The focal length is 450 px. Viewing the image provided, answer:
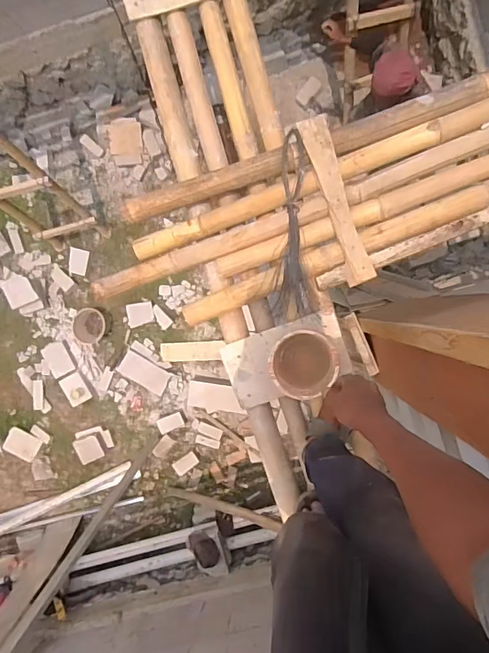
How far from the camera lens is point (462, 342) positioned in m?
0.830

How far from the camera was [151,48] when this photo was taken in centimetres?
113.4

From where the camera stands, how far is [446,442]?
4.646 ft

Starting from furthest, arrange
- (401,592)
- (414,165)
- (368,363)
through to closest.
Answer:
(368,363) > (414,165) > (401,592)

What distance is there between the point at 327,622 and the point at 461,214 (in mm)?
915

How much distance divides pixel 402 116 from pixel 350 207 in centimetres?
23.7

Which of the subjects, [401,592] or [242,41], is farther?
[242,41]

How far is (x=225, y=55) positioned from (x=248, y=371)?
0.788 m

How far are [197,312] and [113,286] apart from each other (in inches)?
8.30

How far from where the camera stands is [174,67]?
1170 millimetres

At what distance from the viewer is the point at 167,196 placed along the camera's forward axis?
3.593ft

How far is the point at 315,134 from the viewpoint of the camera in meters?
1.042

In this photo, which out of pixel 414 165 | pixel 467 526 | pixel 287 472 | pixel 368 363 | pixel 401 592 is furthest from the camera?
pixel 368 363

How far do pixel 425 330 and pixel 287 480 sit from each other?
530 millimetres

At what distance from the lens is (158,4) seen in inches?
44.06

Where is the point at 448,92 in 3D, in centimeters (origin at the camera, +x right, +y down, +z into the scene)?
(46.5, -53.4, 101.2)

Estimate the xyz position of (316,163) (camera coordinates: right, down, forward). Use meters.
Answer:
(0.169, -0.382, 1.052)

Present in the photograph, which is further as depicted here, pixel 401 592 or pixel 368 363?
pixel 368 363

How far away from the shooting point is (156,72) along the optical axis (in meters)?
1.138

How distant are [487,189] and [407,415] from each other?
1019mm

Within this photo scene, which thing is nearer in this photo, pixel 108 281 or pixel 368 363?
pixel 108 281

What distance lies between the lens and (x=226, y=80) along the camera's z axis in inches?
44.93

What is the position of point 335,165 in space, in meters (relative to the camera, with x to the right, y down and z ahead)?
(0.212, -0.374, 1.044)
